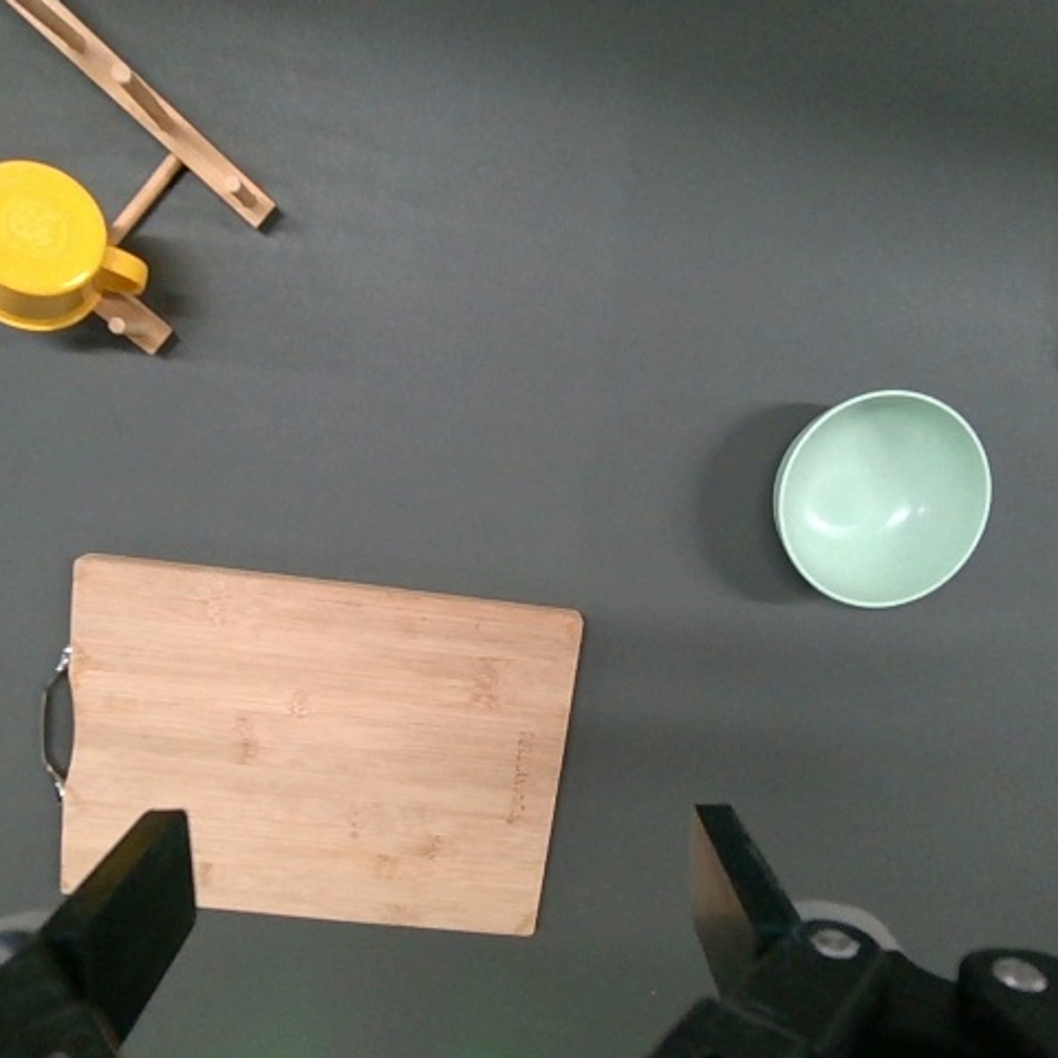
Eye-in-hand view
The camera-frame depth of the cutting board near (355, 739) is 57 centimeters.
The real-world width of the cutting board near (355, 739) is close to 33 centimeters.
